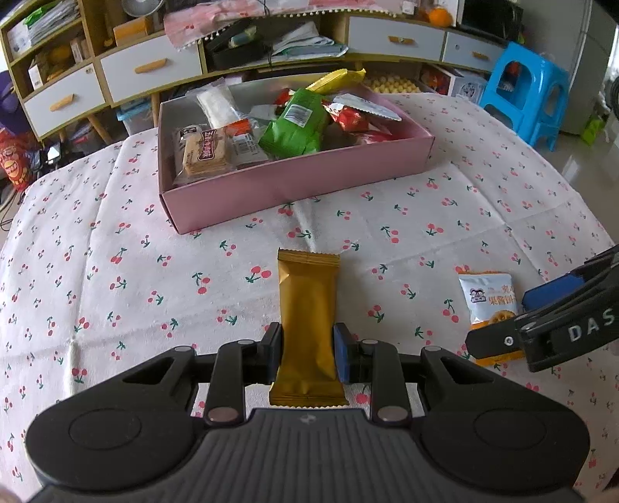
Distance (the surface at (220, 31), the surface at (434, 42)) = 87.6 centimeters
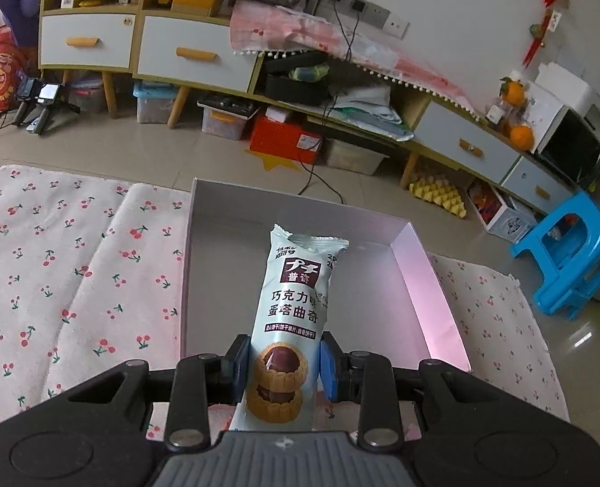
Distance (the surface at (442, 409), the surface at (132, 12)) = 107.0 centimeters
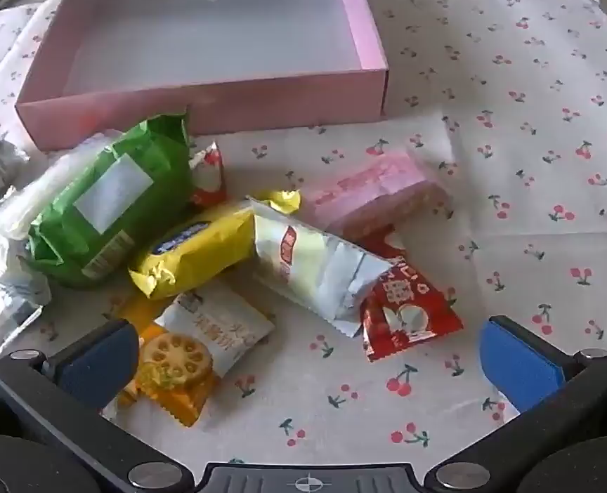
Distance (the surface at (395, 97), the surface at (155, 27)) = 21.8 centimeters
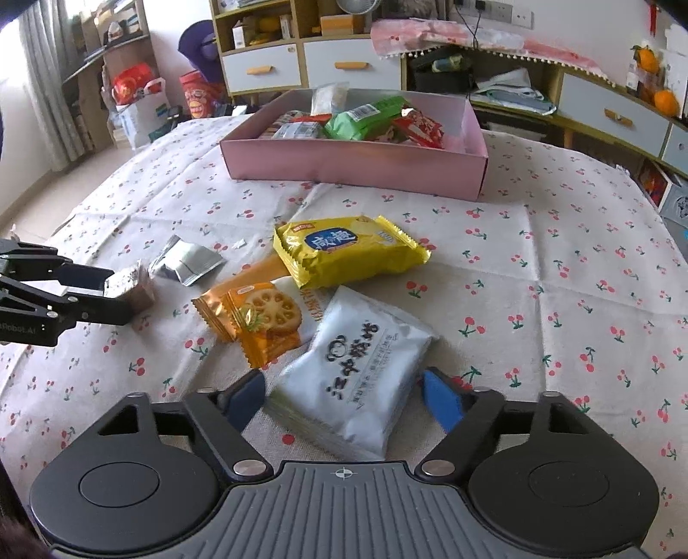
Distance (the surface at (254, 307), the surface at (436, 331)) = 10.1 centimeters
